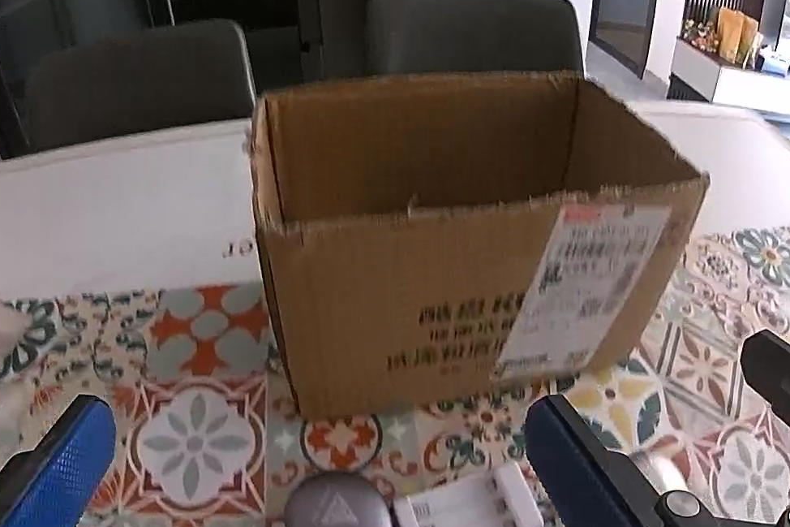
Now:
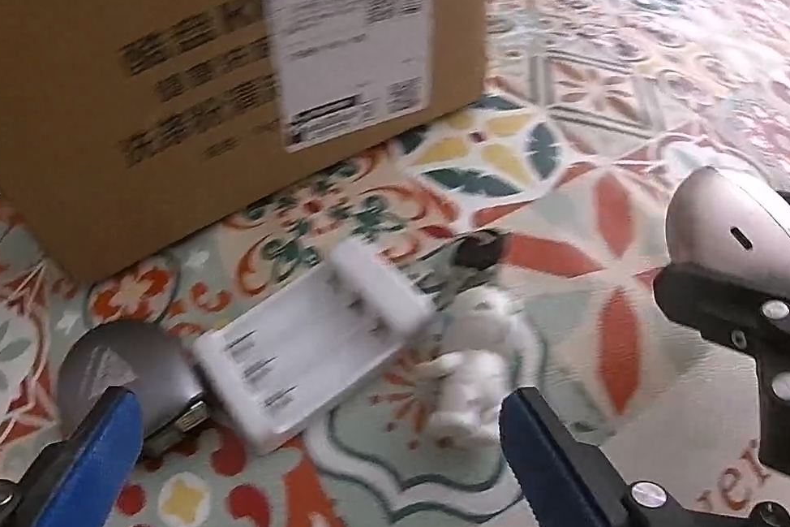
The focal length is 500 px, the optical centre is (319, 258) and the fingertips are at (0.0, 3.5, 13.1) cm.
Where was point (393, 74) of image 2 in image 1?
[576, 346]
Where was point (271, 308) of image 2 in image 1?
[447, 491]
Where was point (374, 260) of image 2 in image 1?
[522, 478]
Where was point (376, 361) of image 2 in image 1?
out of view
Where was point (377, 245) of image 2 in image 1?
[522, 463]
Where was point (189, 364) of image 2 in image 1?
[390, 517]
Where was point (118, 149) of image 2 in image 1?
[387, 359]
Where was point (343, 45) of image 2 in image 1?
[557, 327]
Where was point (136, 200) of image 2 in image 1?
[376, 383]
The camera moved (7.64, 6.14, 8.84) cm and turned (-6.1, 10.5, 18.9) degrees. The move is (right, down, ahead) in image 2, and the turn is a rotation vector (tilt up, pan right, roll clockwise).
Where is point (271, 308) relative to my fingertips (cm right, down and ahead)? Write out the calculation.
Match in image 1: (447, 491)
Lens distortion: too large to triangulate
Depth ≈ 18.8 cm
Right of the camera = (x - centre x) * depth / focal length = (271 - 319) * 18.8 / 500 = -1.8 cm
Down from the camera = (y - centre y) * depth / focal length = (308 - 258) * 18.8 / 500 = 1.9 cm
From the fingertips = (right, down, depth) - fingertips = (-1.8, 1.9, 18.8) - (0.0, 3.5, 13.1) = (-1.8, -1.6, 5.7) cm
Between the fingers? no
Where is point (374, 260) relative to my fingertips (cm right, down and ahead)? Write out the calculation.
Match in image 1: (522, 478)
Lens distortion: too large to triangulate
Depth ≈ 18.4 cm
Right of the camera = (x - centre x) * depth / focal length = (374 - 319) * 18.4 / 500 = 2.0 cm
Down from the camera = (y - centre y) * depth / focal length = (260 - 258) * 18.4 / 500 = 0.1 cm
From the fingertips = (right, down, depth) - fingertips = (2.0, 0.1, 18.4) - (0.0, 3.5, 13.1) = (2.0, -3.4, 5.3) cm
Between the fingers? no
